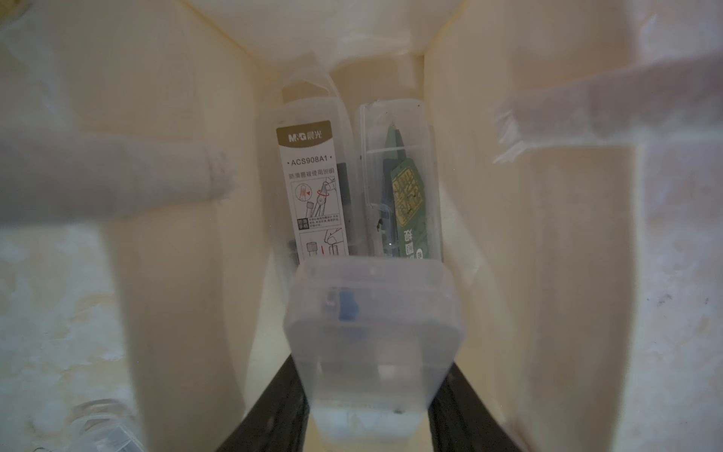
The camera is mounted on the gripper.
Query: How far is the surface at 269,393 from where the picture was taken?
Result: 2.8in
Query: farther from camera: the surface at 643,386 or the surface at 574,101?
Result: the surface at 643,386
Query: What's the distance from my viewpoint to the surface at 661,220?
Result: 9.3in
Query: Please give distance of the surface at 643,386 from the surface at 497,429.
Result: 14.0in
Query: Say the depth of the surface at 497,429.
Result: 2.4in
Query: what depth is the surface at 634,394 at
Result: 10.5in
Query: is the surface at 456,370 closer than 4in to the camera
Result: yes
